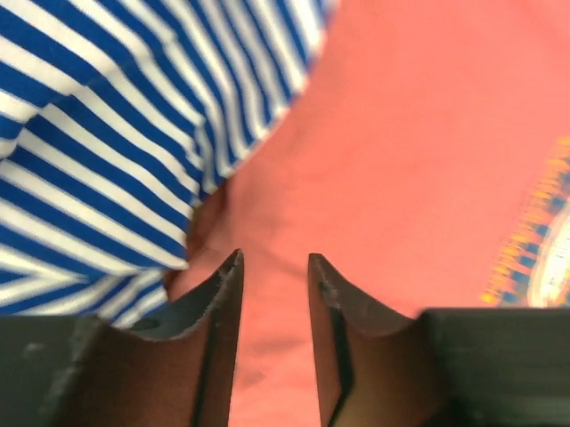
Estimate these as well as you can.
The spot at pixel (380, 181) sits 20.8 centimetres from the camera.
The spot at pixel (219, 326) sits 7.8 centimetres from the camera.
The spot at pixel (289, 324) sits 21.1 centimetres from the camera.
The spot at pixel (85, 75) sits 8.2 centimetres from the camera.
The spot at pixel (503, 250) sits 26.6 centimetres from the camera.
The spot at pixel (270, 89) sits 11.9 centimetres from the camera.
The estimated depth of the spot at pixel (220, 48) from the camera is 11.4 centimetres.
